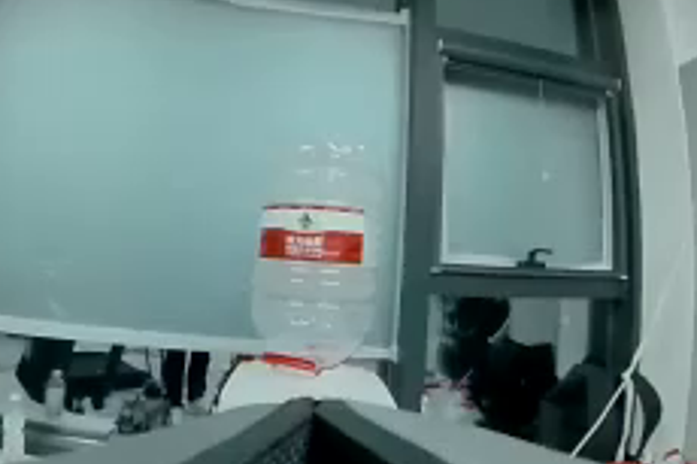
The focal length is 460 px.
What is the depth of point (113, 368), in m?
1.357
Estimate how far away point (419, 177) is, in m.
1.448
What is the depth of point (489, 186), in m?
1.545
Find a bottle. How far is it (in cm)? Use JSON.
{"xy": [310, 298], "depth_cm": 77.5}
